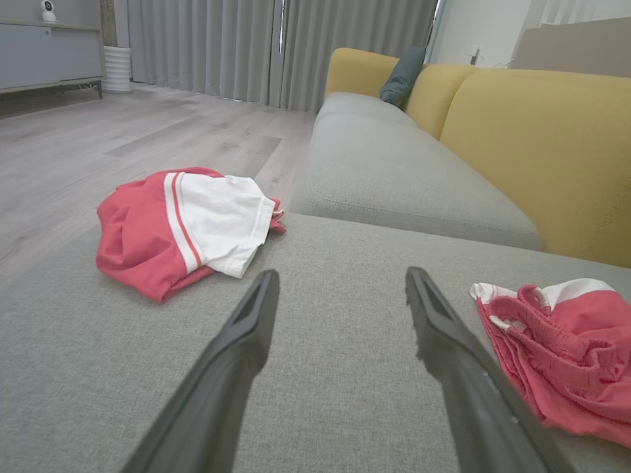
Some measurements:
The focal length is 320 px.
How much distance lies between the point at 256,35 and the point at 582,316, point to point? Measure in inches. Answer in JSON.

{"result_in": 151.7}

What's the distance to the point at 468,95 from the camera position? Measure in inches. Answer in JSON.

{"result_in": 51.6}

Taking depth into account, what's the distance between the point at 468,95 and the point at 89,364? Measure in inches. Answer in JSON.

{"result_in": 59.4}

Check if the point at 319,55 is closer to camera than the point at 349,169. Answer in JSON.

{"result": false}

please estimate depth for the point at 89,364
Measure in inches. Answer in JSON.

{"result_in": 8.8}

Let me know how far beyond the point at 582,316 the point at 256,35 sits along the viewing direction. Measure in inches. Answer in JSON.

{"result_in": 122.1}

